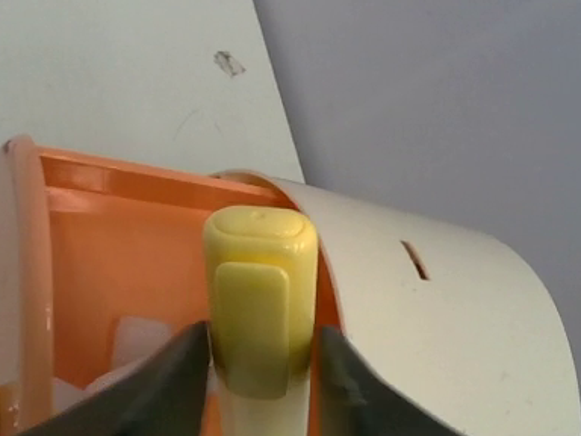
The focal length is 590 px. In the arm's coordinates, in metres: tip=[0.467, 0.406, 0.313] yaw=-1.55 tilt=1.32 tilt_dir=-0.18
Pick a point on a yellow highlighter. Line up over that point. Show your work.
Yellow highlighter: at (256, 339)
Going straight down, the gripper lands at: (261, 338)
Offset right in the image: about -0.008 m
Offset up in the image: about -0.004 m
Image right, in the arm's axes = (cos(yaw), sin(yaw)) = (cos(-1.55), sin(-1.55)) = (0.021, -1.000)
Image up, in the arm's axes = (-sin(yaw), cos(yaw)) = (1.000, 0.021)
Move = offset right * image right + offset up * image up = -0.008 * (0.021, -1.000) + (-0.004) * (1.000, 0.021) = (-0.004, 0.008) m
Goal = tip + move = (0.467, 0.406) + (-0.004, 0.008) = (0.463, 0.414) m
Distance to move = sqrt((-0.004)^2 + 0.008^2) = 0.009 m
Lined up to begin with (within 0.02 m)? 0.009 < 0.02, so yes
